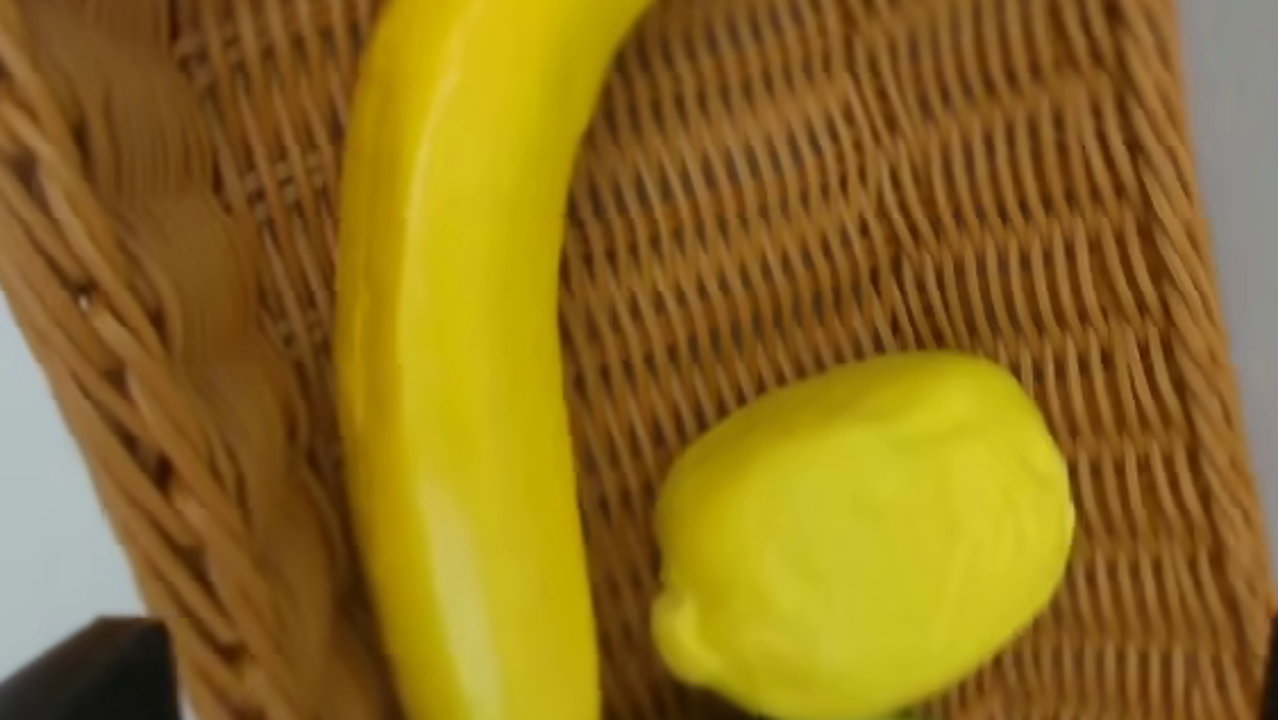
> Let's figure out how wide the lemon at column 863, row 530 is.
0.075 metres
> Compute the depth of the lemon at column 863, row 530 in camera coordinates.
0.221 metres
> Guess how far the tan basket is from the lens.
0.279 metres
